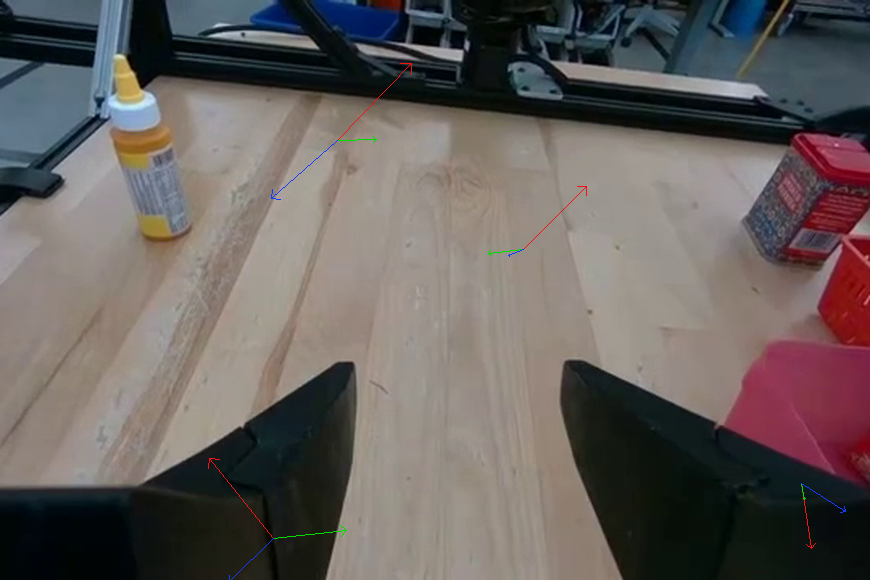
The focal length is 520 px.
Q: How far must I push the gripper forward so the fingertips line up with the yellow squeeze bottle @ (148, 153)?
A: about 236 mm
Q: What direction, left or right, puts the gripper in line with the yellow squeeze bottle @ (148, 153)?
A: left
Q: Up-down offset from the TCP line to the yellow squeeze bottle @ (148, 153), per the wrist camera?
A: up 24 mm
